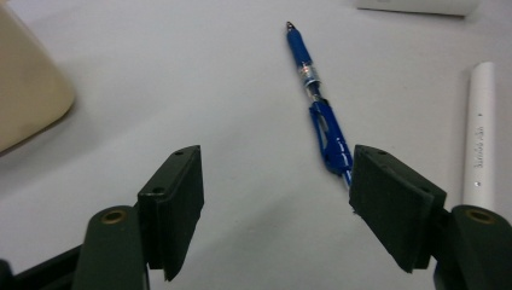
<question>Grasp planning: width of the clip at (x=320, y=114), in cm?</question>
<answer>1.4 centimetres</answer>
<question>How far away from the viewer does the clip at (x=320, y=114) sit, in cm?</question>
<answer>16.8 centimetres</answer>
